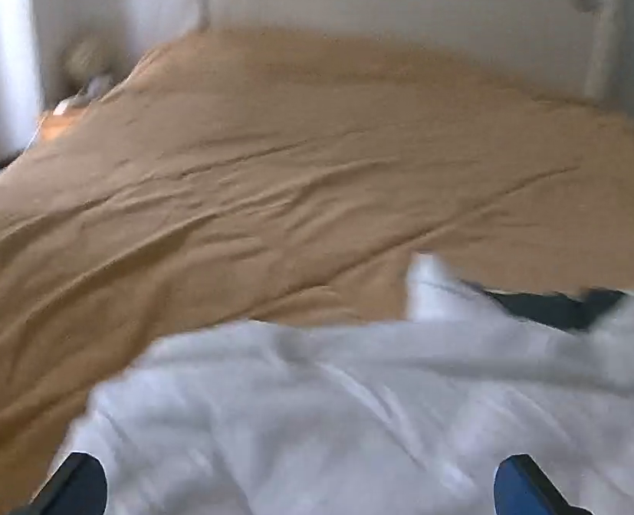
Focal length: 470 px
### Figure out whether the surface at x=598, y=457 or the surface at x=267, y=191 is nearer the camera. Use a full sentence.
Depth-wise, of the surface at x=267, y=191 and the surface at x=598, y=457, the nearer is the surface at x=598, y=457.

### Find the depth of the large white garment located at x=386, y=457. Roughly is fine. Use a full sentence. (Use "N/A" if it's out of view.)
The large white garment located at x=386, y=457 lies at roughly 22 centimetres from the camera.

